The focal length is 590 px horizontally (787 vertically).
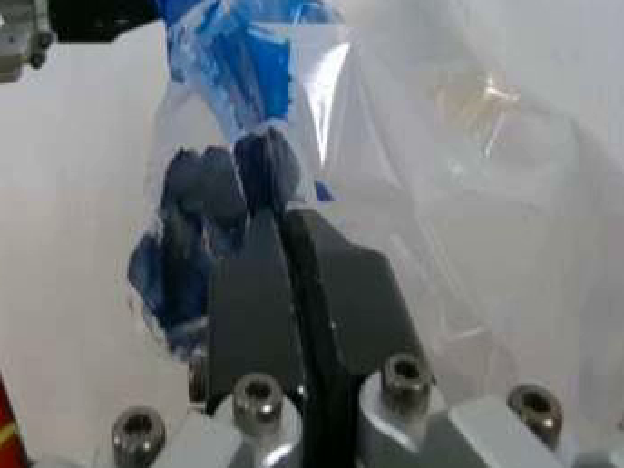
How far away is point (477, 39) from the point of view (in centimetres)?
44.6

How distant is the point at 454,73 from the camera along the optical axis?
1.510 ft

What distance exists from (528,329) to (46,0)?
38.7cm

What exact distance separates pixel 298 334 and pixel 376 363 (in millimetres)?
14

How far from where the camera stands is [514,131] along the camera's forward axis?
452 mm

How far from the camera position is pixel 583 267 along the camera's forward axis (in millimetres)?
459

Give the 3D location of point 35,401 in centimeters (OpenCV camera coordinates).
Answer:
(-46.4, 21.2, 93.3)

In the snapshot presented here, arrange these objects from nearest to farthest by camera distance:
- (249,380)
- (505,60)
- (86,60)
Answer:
1. (249,380)
2. (505,60)
3. (86,60)

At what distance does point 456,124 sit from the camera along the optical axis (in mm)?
466

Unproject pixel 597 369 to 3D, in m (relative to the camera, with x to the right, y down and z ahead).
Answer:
(0.213, 0.076, 0.478)

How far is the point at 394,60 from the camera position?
0.477 m

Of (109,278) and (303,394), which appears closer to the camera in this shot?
(303,394)

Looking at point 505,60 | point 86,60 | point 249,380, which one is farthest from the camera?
point 86,60

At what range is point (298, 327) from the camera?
0.105 meters

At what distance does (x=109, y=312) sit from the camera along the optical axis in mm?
755

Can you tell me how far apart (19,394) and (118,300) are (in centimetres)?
36.9

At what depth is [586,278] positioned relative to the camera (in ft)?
1.510

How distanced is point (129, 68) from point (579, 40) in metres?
0.421

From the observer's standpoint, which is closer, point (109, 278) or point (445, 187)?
point (445, 187)

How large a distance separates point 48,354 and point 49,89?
341 mm

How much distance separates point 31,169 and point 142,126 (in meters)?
0.229

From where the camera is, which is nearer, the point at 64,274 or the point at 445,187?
the point at 445,187

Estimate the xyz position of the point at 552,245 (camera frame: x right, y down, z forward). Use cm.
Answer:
(17.4, 0.6, 46.1)
